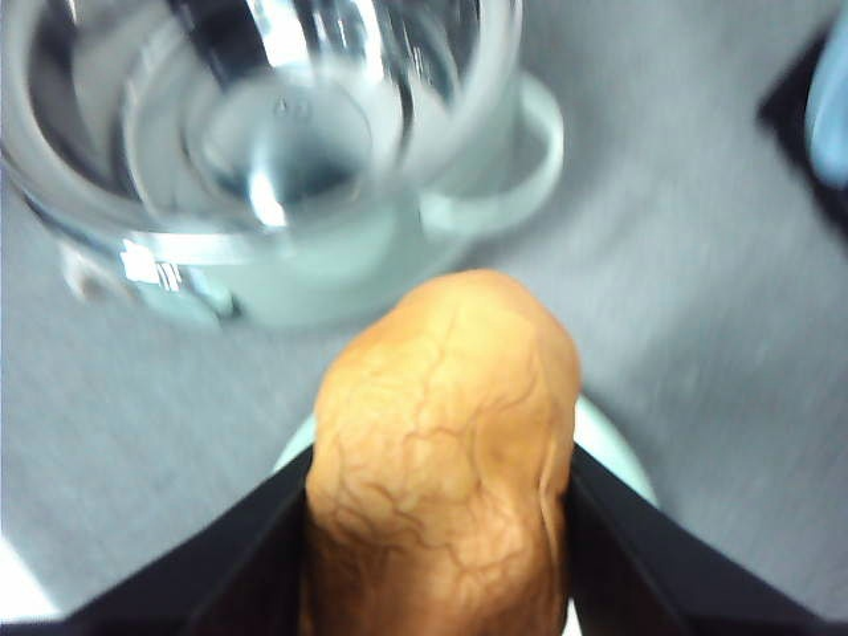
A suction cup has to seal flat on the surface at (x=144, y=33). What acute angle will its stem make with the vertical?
roughly 76°
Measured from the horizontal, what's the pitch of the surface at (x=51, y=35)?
roughly 79°
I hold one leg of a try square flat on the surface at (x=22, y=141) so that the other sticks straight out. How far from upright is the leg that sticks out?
roughly 37°
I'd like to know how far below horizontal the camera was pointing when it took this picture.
roughly 74°
